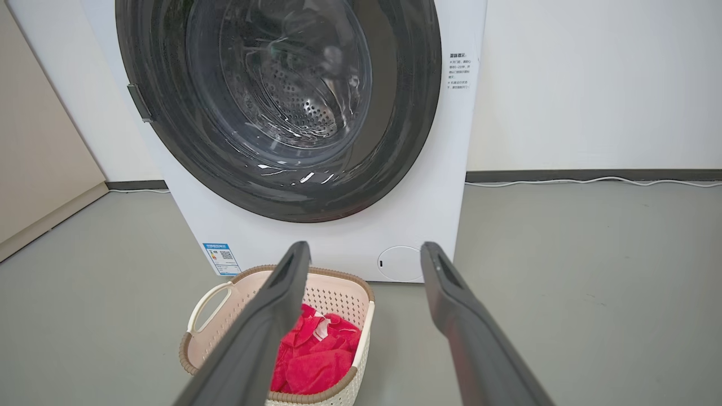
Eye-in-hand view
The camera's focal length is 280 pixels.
**What's the distance from my viewpoint to the laundry basket? A rough figure will do. If it isn't there, say 'none'.**
57 centimeters

**Tell me the distance between the camera and the spot at x=108, y=174. A rough figure will do.**
123 centimeters

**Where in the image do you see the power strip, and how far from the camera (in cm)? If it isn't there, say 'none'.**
none

